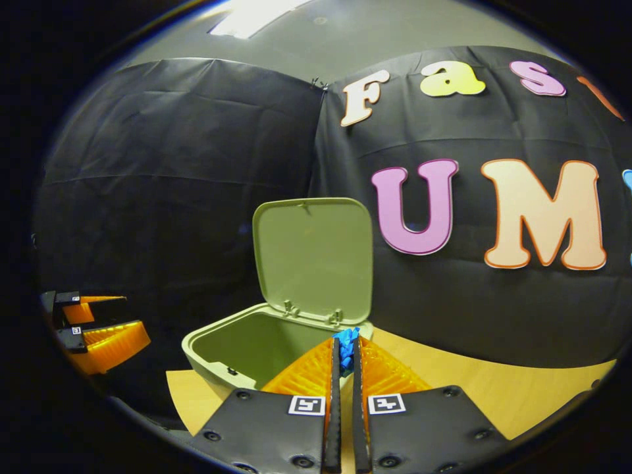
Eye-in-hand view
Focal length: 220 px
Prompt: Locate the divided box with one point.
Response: divided box not found

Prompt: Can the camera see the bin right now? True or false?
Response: true

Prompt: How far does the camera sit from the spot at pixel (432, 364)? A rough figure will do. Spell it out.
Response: forty-five centimetres

